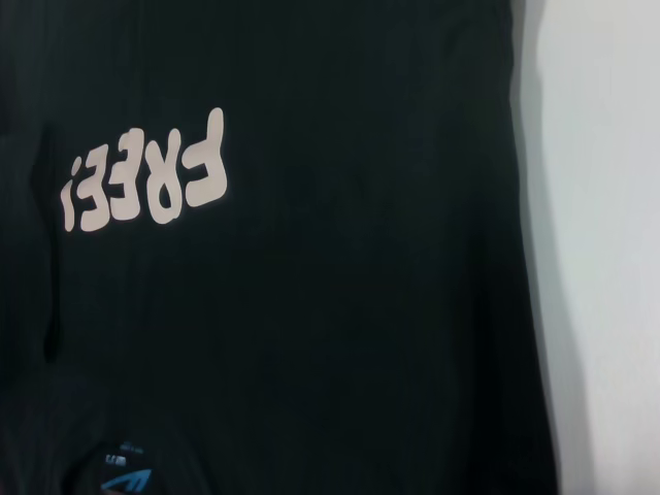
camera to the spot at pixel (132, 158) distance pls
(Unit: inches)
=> 14.3
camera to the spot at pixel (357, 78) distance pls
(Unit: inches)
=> 9.7
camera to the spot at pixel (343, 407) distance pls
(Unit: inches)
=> 9.3
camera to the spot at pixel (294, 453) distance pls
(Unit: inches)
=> 10.0
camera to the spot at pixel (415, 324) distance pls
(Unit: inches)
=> 8.6
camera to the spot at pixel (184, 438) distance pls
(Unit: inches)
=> 12.0
